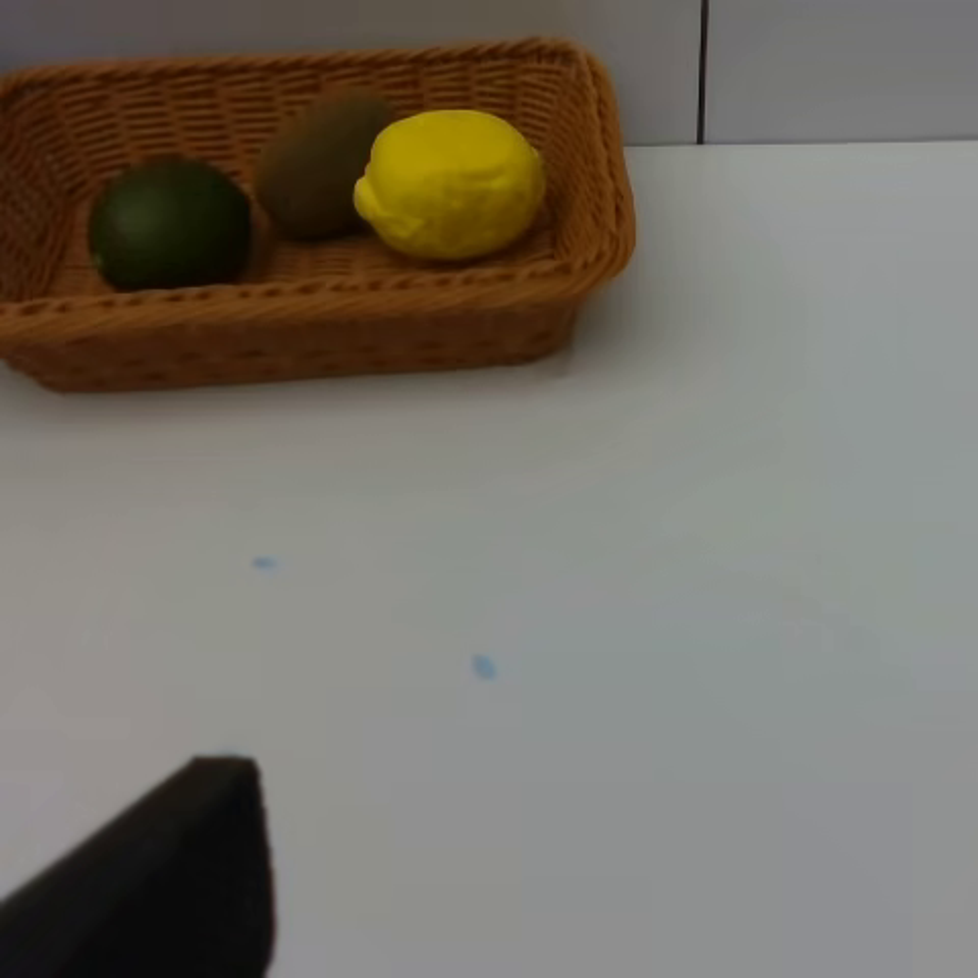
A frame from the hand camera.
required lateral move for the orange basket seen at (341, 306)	Left
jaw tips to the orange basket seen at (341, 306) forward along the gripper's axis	37.2 cm
